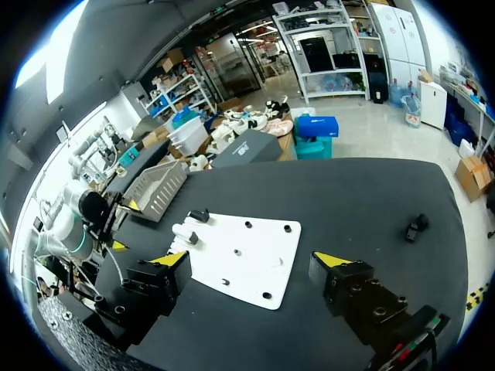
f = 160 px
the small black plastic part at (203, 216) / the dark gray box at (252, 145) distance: 55 cm
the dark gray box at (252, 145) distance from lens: 80 cm
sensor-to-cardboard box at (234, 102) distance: 265 cm
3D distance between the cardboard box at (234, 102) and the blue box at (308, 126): 203 cm
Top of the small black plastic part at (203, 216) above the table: 4 cm
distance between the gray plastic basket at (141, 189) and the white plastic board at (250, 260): 71 cm
